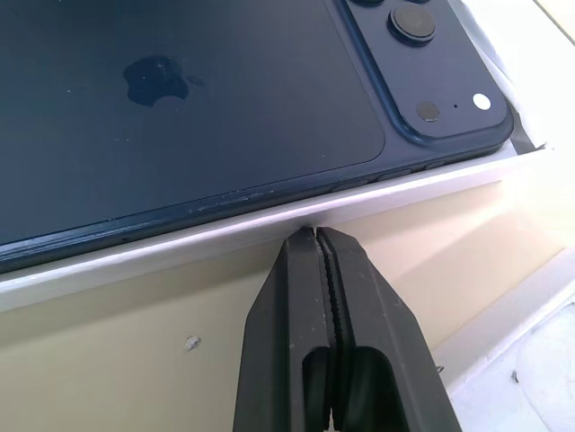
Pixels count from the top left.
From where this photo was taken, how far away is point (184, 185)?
8.1 cm
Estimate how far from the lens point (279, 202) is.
8.7 cm
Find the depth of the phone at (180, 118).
8.6 cm
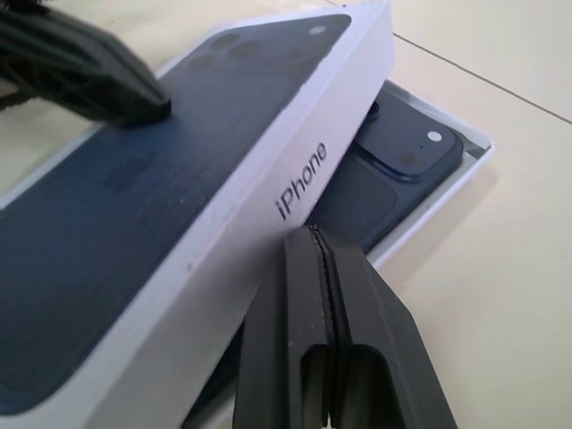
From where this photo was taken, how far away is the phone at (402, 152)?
14.5 cm
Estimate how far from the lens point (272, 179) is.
8.6 cm
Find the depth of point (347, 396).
6.2 cm
